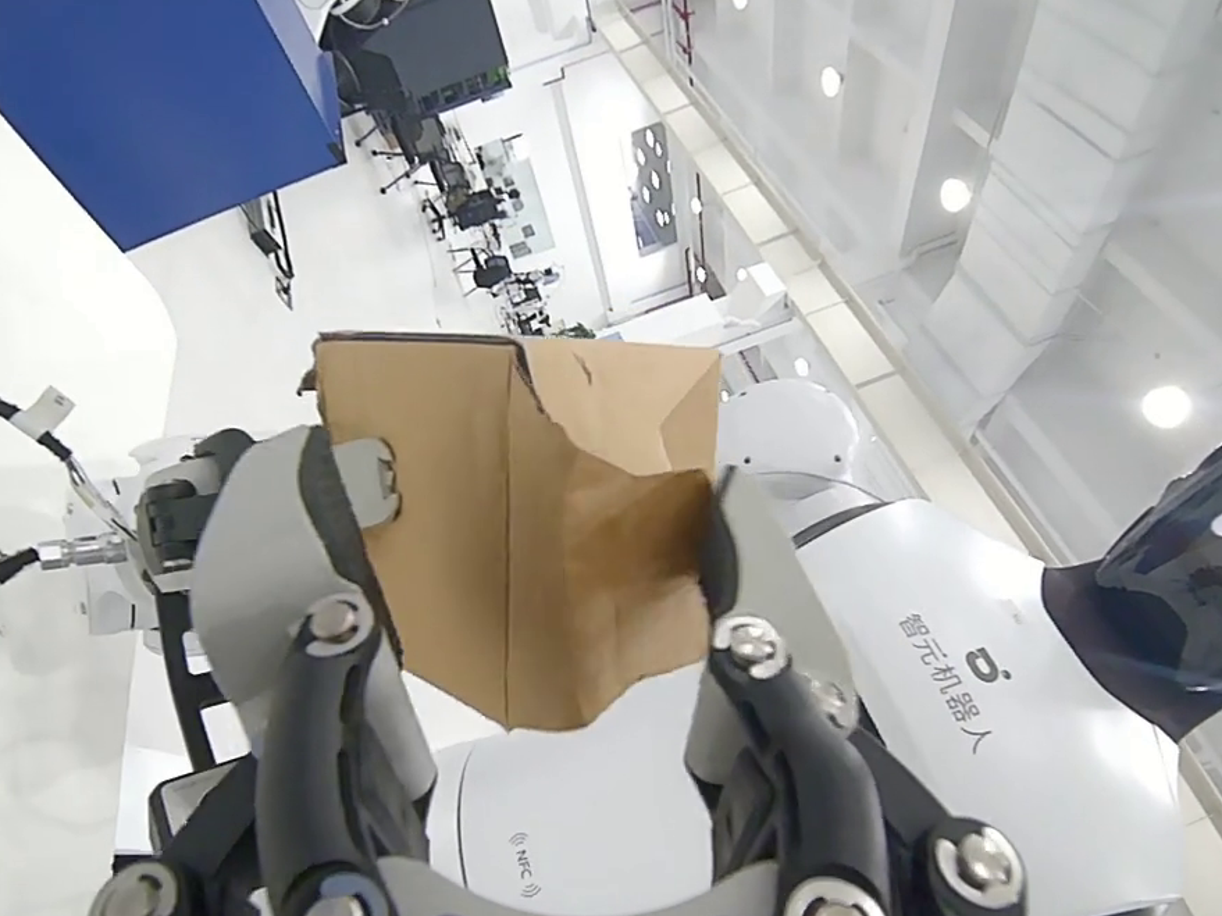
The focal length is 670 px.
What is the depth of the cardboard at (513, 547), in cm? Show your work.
Physical size ≈ 8.0 cm
Edges: (509, 726), (518, 343)
Apparent size = √((518 − 509)² + (726 − 343)²) = 383 px
Distance from the camera = focal length × physical size / apparent size = 670 × 8.0 / 383 = 14.0 cm
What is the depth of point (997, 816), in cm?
33.2
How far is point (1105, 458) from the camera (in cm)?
428.6
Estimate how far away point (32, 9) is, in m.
0.702
